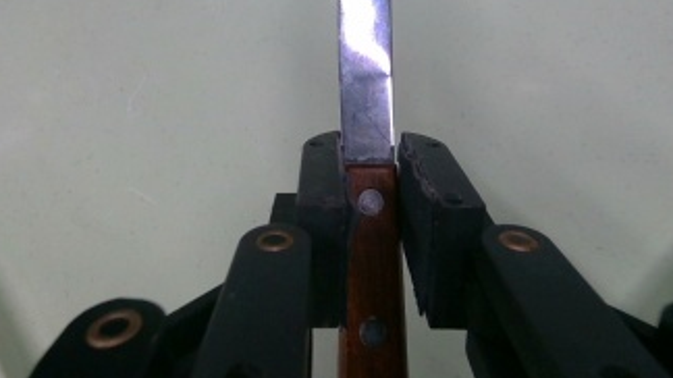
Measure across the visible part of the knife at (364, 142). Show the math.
Real size ≈ 1.1 cm
Opposite edges: (341, 142), (393, 142)
Size in pixels = 393 - 341 = 52 px
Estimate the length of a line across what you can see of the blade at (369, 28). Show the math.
Real size ≈ 1.1 cm
Opposite edges: (339, 29), (388, 28)
Size in pixels = √((388 - 339)² + (29 - 28)²) = 49 px
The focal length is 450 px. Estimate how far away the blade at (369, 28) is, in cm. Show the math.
Distance = focal length · real size / size in pixels = 450 · 1.1 / 49 = 10.1 cm
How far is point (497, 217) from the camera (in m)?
0.139
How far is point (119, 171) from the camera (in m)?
0.170
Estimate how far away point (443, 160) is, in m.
0.087
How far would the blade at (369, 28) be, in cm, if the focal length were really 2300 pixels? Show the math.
Distance = focal length · real size / size in pixels = 2300 · 1.1 / 49 = 51.6 cm
